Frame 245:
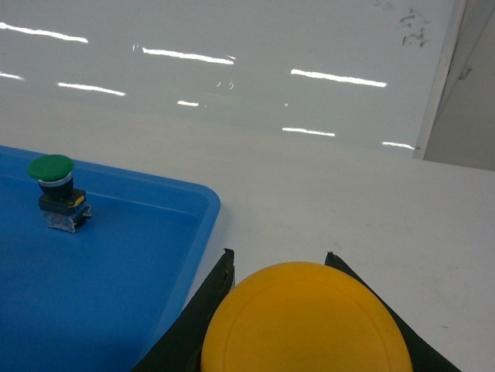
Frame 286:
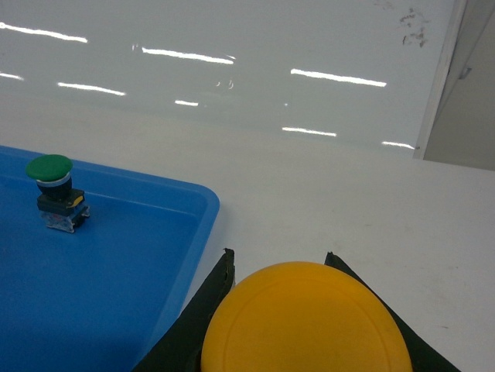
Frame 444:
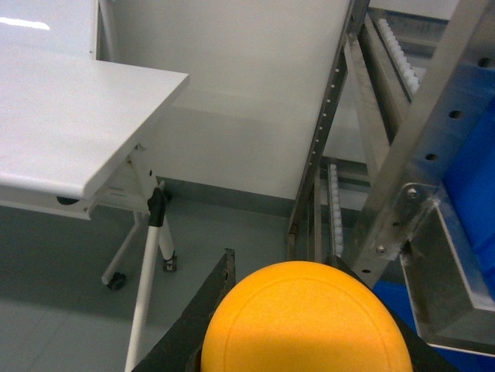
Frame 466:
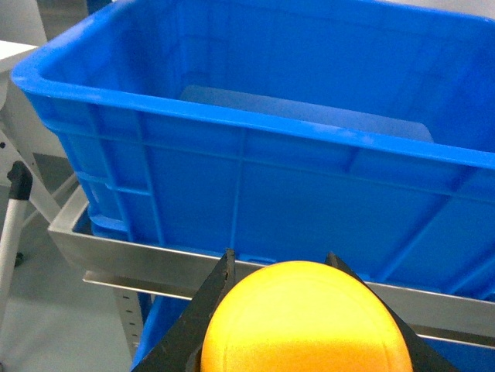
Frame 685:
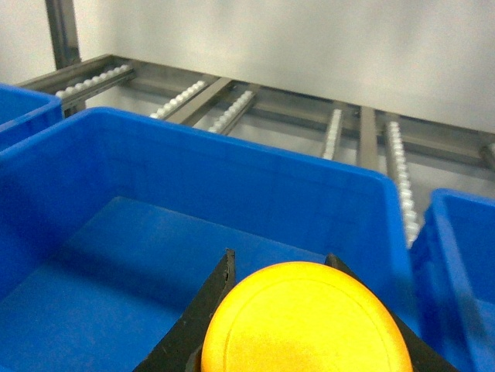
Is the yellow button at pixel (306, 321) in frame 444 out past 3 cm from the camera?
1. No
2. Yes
2.
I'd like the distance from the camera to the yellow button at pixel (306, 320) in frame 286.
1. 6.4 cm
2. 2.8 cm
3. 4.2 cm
1.
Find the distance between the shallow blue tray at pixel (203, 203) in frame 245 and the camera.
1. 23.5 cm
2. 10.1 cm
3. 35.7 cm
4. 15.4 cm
3.
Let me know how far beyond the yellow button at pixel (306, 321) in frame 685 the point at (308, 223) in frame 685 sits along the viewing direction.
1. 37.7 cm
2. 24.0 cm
1.
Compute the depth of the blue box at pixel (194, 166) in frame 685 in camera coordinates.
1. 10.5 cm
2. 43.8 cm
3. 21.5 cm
2.
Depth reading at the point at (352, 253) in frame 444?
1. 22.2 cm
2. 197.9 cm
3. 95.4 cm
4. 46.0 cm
4.
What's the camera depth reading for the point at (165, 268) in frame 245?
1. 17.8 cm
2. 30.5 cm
2.
